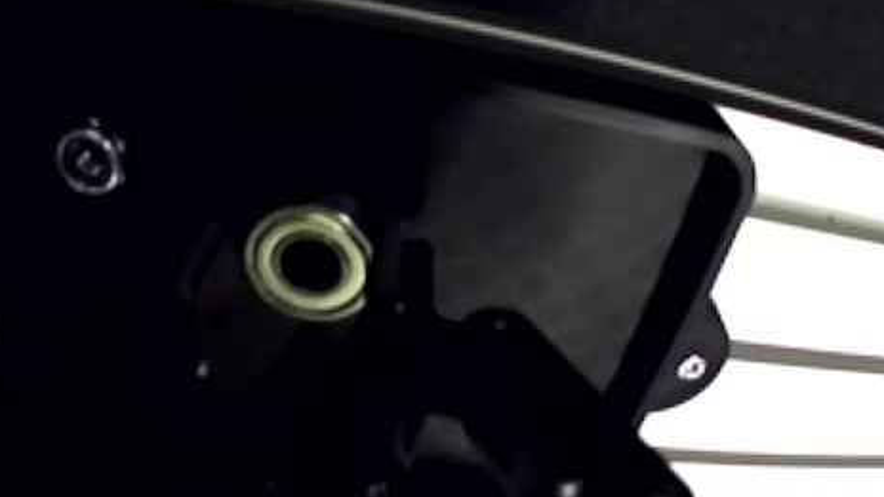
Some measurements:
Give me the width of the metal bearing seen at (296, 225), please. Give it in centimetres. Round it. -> 3 centimetres
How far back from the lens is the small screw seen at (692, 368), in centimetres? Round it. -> 20 centimetres
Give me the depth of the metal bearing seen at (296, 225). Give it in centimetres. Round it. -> 17 centimetres
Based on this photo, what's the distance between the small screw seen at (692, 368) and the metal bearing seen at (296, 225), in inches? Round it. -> 5 inches
